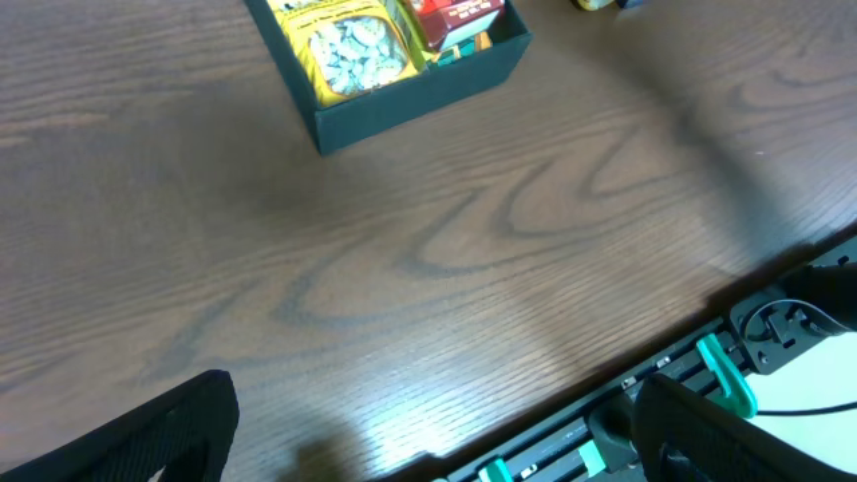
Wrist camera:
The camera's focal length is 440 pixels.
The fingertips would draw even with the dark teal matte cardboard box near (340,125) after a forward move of 29 centimetres.
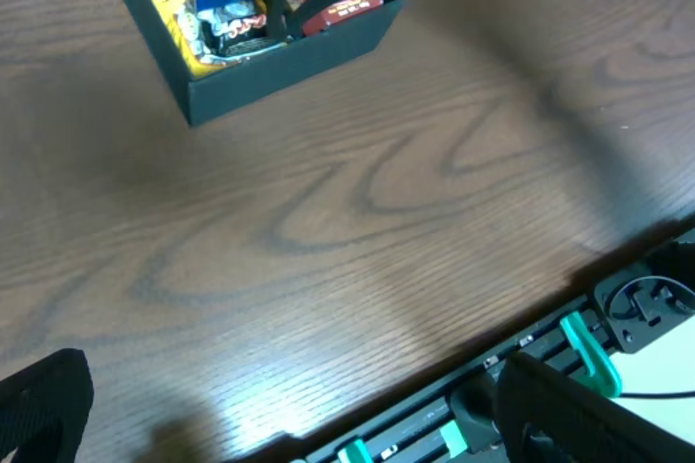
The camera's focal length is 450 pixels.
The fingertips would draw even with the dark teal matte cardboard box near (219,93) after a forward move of 30 centimetres.
